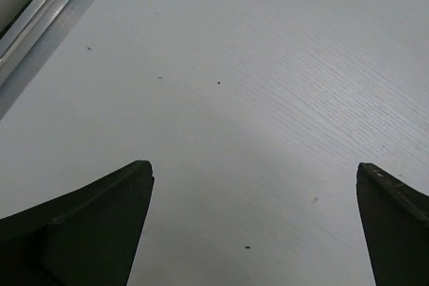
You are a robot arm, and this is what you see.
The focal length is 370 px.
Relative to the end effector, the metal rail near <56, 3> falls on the left.
